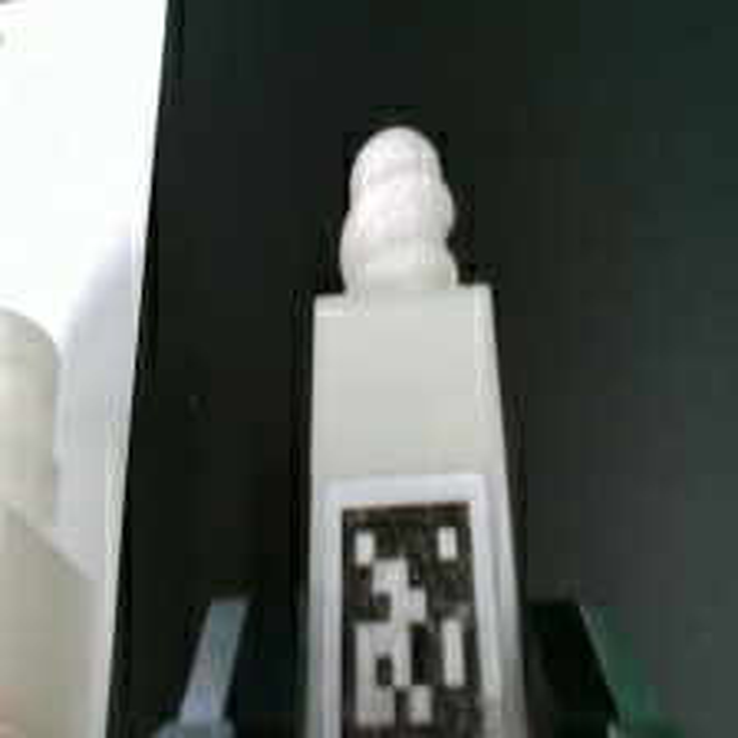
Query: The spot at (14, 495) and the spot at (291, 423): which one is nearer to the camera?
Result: The spot at (14, 495).
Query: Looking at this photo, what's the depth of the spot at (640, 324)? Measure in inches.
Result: 4.8 inches.
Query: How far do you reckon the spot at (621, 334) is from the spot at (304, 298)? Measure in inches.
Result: 2.9 inches.
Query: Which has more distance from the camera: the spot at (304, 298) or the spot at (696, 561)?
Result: The spot at (304, 298).
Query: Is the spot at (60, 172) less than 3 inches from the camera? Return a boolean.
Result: False
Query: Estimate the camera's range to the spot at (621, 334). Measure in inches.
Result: 4.7 inches.
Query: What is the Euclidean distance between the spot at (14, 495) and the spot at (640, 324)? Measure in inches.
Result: 5.1 inches.
